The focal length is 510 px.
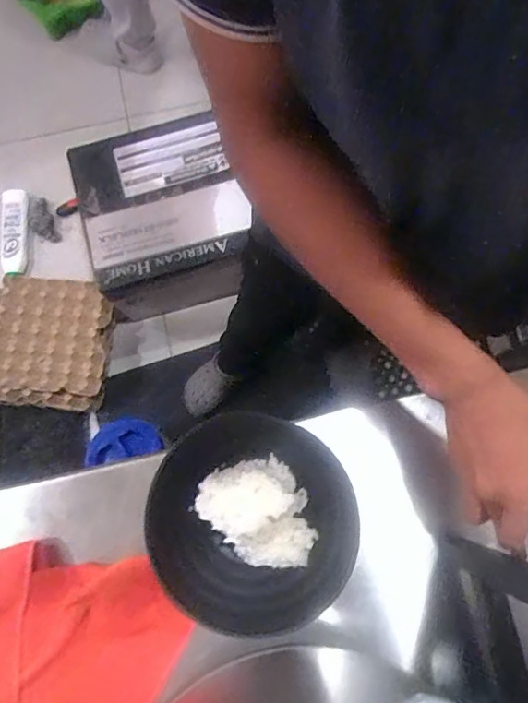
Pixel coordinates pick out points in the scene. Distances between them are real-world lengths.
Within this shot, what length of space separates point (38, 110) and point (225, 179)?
0.809 metres

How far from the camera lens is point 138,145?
3.908 ft

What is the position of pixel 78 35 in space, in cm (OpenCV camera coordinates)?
(-53.2, -90.4, 146.7)

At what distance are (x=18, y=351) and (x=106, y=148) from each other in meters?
0.512

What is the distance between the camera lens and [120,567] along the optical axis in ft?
1.648

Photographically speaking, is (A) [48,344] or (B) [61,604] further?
(A) [48,344]

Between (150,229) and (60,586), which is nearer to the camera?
(60,586)

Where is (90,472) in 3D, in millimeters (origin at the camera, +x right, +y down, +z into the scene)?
(-180, 126, 537)

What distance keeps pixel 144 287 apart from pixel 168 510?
730 mm

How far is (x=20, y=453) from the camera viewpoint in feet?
4.285

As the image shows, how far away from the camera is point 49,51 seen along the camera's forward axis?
1.592m

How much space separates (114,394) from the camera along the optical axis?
1.314 meters

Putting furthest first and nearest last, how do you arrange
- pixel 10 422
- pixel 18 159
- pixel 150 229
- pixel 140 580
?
pixel 18 159 → pixel 10 422 → pixel 150 229 → pixel 140 580

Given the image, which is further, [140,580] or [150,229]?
[150,229]

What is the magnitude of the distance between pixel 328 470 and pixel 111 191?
3.004 feet

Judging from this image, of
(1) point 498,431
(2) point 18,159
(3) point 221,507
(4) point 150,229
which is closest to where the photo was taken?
(1) point 498,431

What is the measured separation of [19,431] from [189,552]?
3.370 ft

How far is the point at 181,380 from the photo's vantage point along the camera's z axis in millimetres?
1288

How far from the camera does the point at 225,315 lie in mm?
1318

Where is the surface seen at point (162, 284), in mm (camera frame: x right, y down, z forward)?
(-222, -145, 1118)

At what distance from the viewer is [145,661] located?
487mm

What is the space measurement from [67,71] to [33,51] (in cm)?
12.4

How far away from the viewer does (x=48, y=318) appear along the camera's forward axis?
1238 mm
